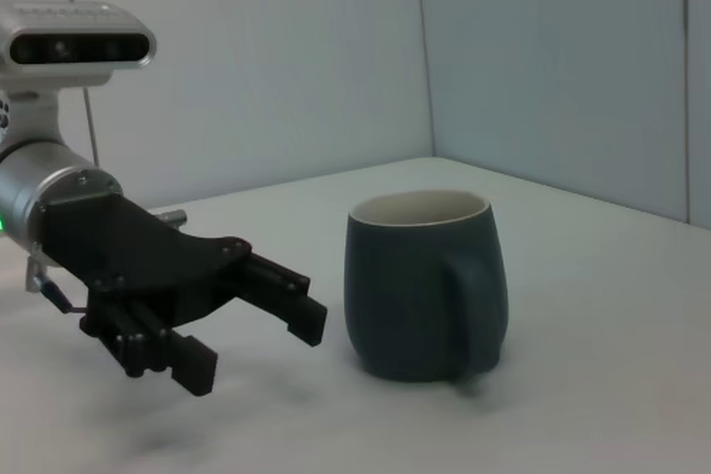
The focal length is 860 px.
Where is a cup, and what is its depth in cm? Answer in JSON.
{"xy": [423, 282], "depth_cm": 44.2}
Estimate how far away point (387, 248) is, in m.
0.447
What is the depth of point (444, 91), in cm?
99.6
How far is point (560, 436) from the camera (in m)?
0.397
